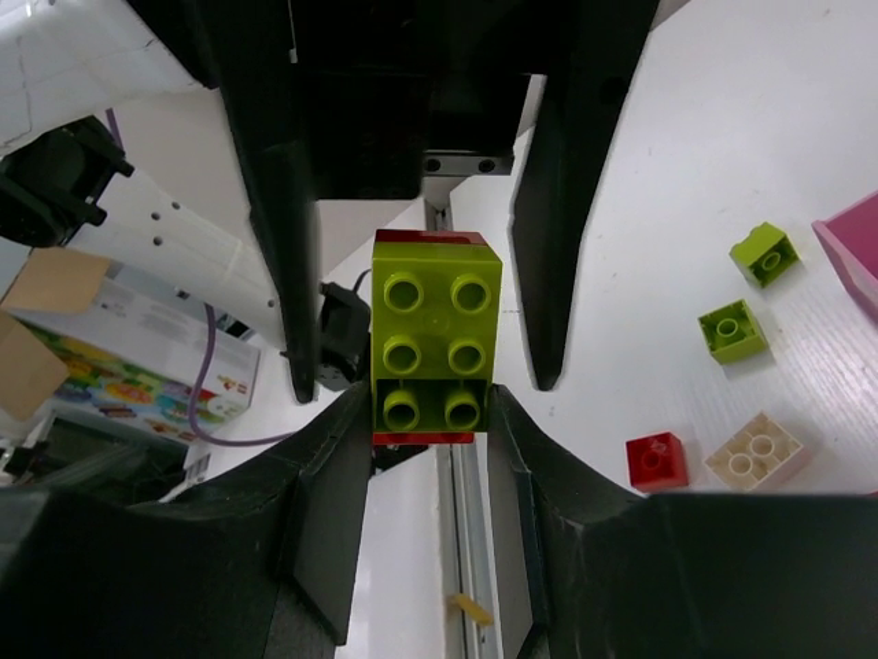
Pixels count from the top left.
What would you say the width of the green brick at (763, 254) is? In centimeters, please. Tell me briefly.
To fit around the green brick at (763, 254), the fingers should spread 3.5 cm.
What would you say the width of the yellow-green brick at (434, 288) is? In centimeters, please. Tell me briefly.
To fit around the yellow-green brick at (434, 288), the fingers should spread 3.1 cm.
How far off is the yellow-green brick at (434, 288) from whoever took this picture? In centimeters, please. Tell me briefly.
The camera sees the yellow-green brick at (434, 288) at a depth of 13.1 cm.
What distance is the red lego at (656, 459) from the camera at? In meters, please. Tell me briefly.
From the lens, the red lego at (656, 459) is about 0.354 m away.
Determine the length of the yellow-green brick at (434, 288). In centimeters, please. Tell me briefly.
From one end to the other, the yellow-green brick at (434, 288) is roughly 5.0 cm.
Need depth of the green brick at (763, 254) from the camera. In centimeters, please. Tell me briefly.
The estimated depth of the green brick at (763, 254) from the camera is 36.0 cm.
